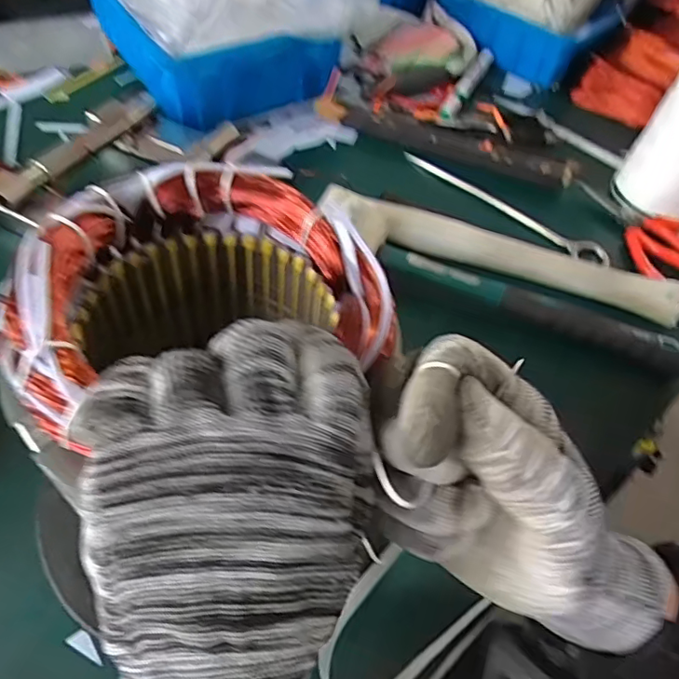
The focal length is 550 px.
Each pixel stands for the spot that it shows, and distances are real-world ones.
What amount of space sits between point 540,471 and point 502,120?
51.0 centimetres

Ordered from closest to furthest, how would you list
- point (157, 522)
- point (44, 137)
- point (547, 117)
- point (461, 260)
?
point (157, 522) < point (461, 260) < point (44, 137) < point (547, 117)

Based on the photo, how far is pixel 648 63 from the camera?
1.955 ft

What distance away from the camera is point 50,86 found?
0.596 meters

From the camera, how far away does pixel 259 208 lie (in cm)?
24.2

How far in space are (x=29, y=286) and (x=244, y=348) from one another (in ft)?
0.271

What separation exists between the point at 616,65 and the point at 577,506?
0.605m

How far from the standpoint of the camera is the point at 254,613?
0.154m

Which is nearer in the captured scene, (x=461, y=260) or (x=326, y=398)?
(x=326, y=398)

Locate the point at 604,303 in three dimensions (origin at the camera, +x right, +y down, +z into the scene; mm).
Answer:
(212, -29, 439)

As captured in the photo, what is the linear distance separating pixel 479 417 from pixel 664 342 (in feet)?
0.982

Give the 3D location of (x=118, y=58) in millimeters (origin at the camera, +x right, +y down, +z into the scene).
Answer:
(-253, -322, 627)

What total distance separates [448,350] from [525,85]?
1.891ft

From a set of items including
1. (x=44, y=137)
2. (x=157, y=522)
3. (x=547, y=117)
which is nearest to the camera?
(x=157, y=522)

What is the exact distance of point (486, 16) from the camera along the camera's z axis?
63.4 centimetres

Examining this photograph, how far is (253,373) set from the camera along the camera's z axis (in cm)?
15.7

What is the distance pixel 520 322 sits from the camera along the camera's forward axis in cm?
41.8

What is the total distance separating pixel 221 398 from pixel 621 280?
38.4 centimetres

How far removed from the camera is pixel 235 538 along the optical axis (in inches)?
5.99

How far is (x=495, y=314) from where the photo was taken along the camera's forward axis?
1.382 ft

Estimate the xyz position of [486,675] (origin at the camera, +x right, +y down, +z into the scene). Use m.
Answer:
(0.068, 0.155, 0.252)

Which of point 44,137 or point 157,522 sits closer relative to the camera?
point 157,522
